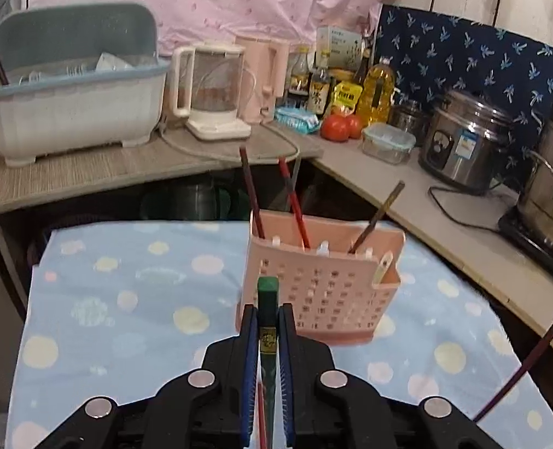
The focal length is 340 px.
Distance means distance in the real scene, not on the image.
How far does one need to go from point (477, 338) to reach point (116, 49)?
3.188 feet

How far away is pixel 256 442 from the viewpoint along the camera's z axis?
289 millimetres

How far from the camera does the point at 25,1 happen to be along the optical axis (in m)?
0.501

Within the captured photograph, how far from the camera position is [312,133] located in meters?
1.012

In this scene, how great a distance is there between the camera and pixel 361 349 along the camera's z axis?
16.33 inches

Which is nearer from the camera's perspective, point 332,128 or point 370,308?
point 370,308

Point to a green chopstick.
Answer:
(267,303)

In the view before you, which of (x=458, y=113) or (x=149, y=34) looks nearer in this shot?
(x=149, y=34)

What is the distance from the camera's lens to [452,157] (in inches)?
32.78

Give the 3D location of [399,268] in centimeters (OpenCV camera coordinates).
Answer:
(22.1, 8.0, 57.8)

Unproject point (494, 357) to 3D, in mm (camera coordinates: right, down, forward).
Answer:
(346, 208, 420)

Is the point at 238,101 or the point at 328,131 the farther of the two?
the point at 328,131

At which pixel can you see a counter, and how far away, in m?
(438,238), 0.630 m

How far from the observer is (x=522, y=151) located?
89.8cm

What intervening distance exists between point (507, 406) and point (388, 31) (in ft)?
4.448

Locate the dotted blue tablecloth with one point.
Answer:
(114, 308)

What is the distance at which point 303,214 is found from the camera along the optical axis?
42.25 inches

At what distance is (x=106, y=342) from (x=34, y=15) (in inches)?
26.25

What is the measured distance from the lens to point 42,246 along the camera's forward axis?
0.709 m

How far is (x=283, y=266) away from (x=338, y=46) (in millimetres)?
1135

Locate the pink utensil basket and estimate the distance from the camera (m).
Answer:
(319, 292), 0.366 m
